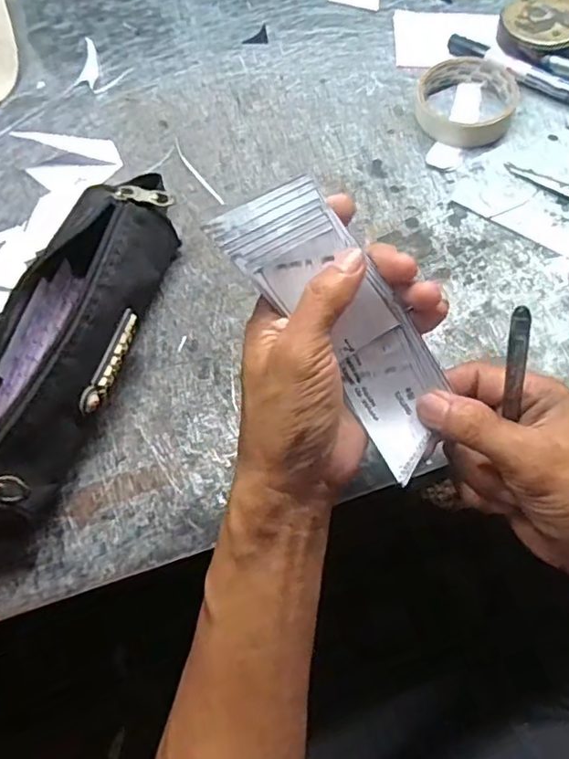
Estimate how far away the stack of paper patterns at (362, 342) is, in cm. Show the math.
Edge pixels: (243, 204), (432, 452)
Real size ≈ 15.6 cm
Size in pixels = √((432 - 243)² + (452 - 204)²) = 312 px
Focal length ≈ 600 px
Depth = focal length · real size / size in pixels = 600 · 15.6 / 312 = 30.0 cm
